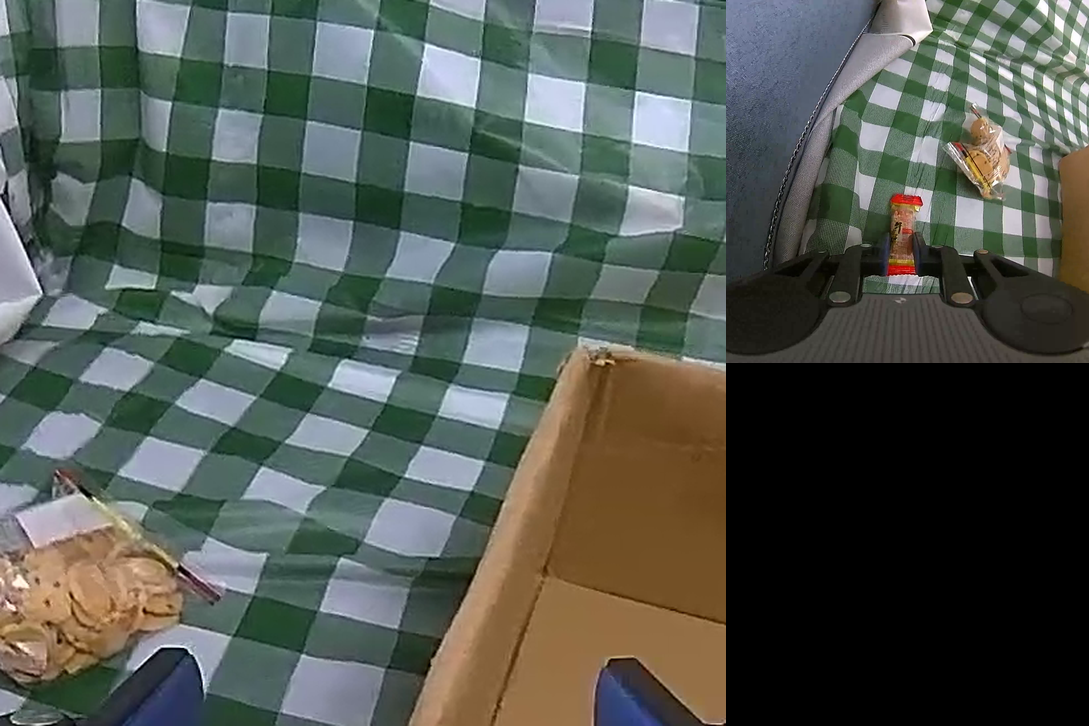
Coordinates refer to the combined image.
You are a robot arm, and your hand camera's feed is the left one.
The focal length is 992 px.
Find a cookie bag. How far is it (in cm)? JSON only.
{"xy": [65, 594], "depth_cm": 34.8}
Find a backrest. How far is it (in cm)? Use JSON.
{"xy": [674, 18], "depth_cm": 51.7}
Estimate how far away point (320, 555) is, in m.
0.419
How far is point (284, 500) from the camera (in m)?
0.442
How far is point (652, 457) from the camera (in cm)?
34.3
